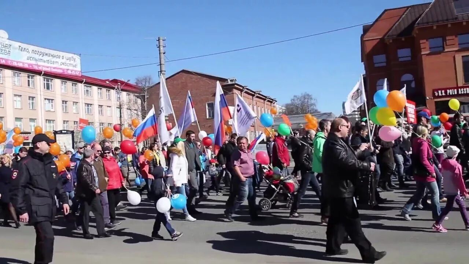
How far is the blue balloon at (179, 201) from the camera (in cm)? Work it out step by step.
Endpoints: (170, 201), (186, 201)
Real size ~ 27.4 cm
Size in the image = 186 - 170 = 16 px
Focal length ~ 430 px
Depth = focal length * real size / size in the image = 430 * 27.4 / 16 = 736.4 cm
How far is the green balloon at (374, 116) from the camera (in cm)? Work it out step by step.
Endpoints: (375, 106), (376, 124)
Real size ~ 35.0 cm
Size in the image = sqrt((376 - 375)**2 + (124 - 106)**2) = 18 px
Depth = focal length * real size / size in the image = 430 * 35.0 / 18 = 836.1 cm
